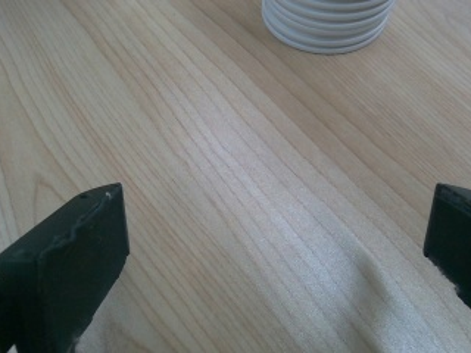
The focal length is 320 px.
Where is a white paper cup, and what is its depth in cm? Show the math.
Location: (321, 25)
Edges: (268, 27), (383, 27)
Size in the image = 383 - 268 = 115 px
Actual size: about 6.2 cm
Distance = focal length * actual size / size in the image = 320 * 6.2 / 115 = 17.3 cm
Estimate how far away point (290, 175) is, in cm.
14.0
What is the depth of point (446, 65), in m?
0.170
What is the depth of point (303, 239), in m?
0.127
